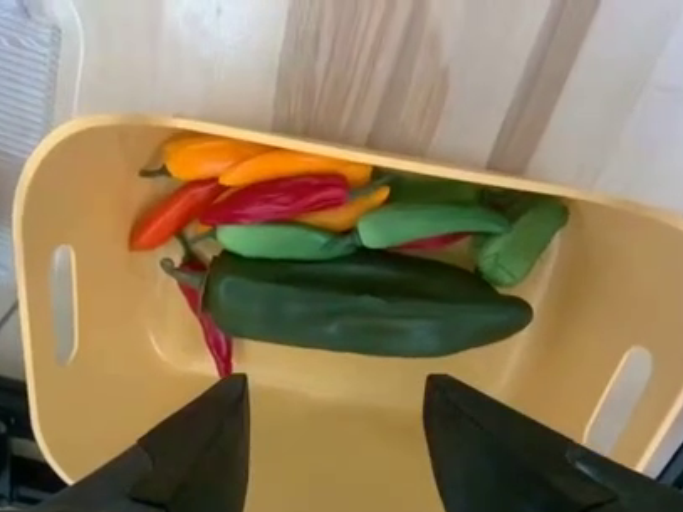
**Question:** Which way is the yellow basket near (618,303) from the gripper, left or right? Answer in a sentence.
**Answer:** Horizontally, the yellow basket near (618,303) is offset from the gripper to the right.

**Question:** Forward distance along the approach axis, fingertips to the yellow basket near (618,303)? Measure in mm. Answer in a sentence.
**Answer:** Measured along the approach axis, the fingertips are short of the yellow basket near (618,303) by 81 mm.

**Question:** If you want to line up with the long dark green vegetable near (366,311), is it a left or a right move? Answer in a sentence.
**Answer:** Relative to my fingers, the long dark green vegetable near (366,311) is on my right.

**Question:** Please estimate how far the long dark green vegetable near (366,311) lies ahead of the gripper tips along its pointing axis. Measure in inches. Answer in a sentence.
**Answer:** Projected onto the approach axis, the distance from the fingertips to the long dark green vegetable near (366,311) comes to 3.9 in.

